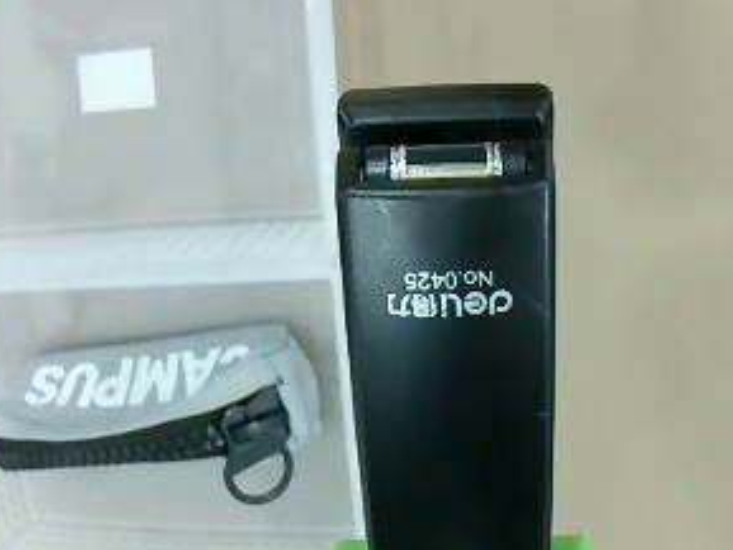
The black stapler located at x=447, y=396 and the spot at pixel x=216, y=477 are 51.1 centimeters apart.
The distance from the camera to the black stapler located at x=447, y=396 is 11.0 centimeters.
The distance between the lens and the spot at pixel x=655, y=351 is 52.5 centimeters.
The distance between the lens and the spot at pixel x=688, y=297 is 51.3 centimeters.
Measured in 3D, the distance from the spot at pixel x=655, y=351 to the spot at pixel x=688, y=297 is 3.8 centimeters.
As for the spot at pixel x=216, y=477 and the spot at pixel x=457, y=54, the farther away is the spot at pixel x=216, y=477.
